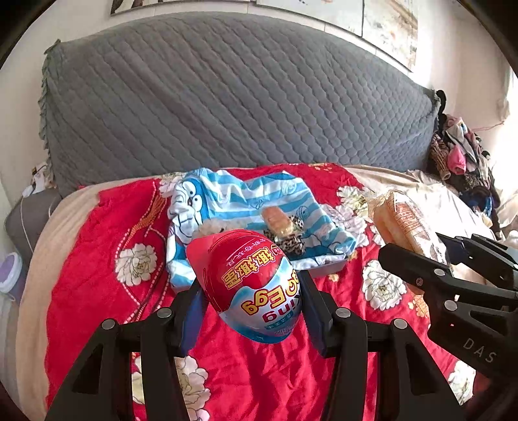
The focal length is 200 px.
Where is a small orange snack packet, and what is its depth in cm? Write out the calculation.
Pixel: (277, 221)
Opposite edges: (269, 228), (286, 214)
Span in pixels = sqrt((286 - 269)**2 + (228 - 214)**2) = 22 px
Physical span ~ 4.1 cm
Depth = focal length * physical span / span in pixels = 200 * 4.1 / 22 = 37.3 cm
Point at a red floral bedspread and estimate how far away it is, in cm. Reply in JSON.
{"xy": [114, 274], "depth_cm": 28.6}
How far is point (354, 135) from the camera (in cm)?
74.1
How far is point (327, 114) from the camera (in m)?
0.662
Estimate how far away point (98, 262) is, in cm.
29.0
